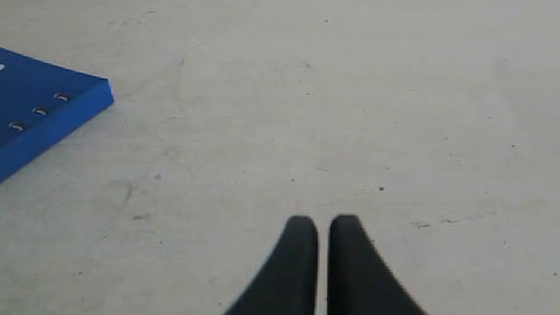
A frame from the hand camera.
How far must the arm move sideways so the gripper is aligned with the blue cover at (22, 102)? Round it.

left by 21 centimetres

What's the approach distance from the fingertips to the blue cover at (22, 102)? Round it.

28 centimetres

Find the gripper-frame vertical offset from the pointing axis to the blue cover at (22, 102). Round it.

down by 7 centimetres

